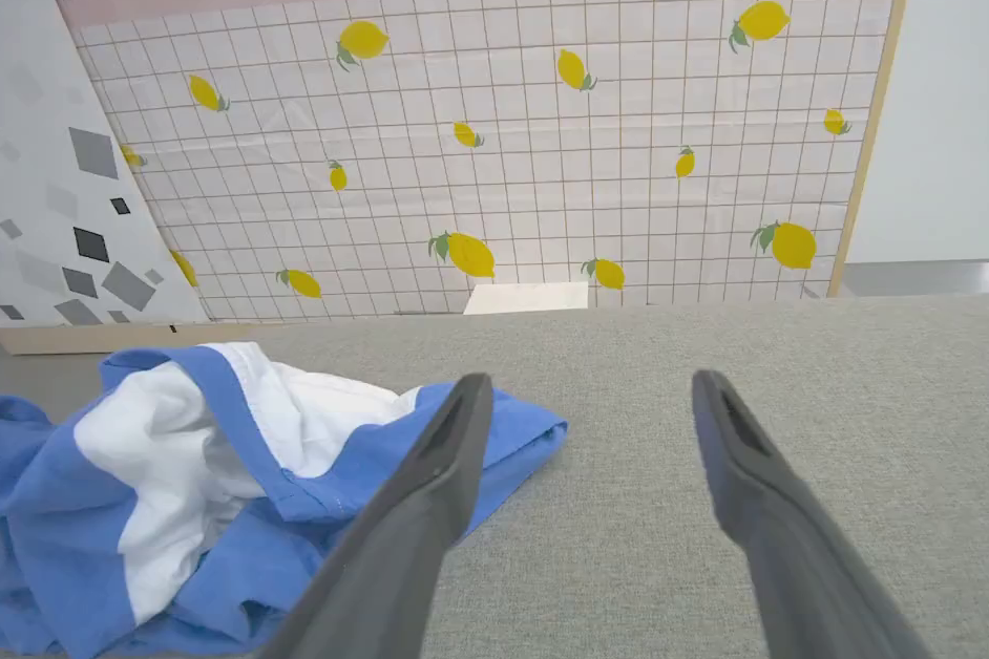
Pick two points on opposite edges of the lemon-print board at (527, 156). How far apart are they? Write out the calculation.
True size ≈ 125.8 cm
Endpoints: (124, 156), (861, 156)
Apparent size = 861 - 124 = 737 px
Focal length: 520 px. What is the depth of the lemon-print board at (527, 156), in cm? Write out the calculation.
Depth = focal length · true size / apparent size = 520 · 125.8 / 737 = 88.8 cm
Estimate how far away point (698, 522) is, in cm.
26.2
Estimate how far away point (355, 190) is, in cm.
90.4
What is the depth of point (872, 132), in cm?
81.9
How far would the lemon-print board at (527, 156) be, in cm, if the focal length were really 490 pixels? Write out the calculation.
Depth = focal length · true size / apparent size = 490 · 125.8 / 737 = 83.6 cm
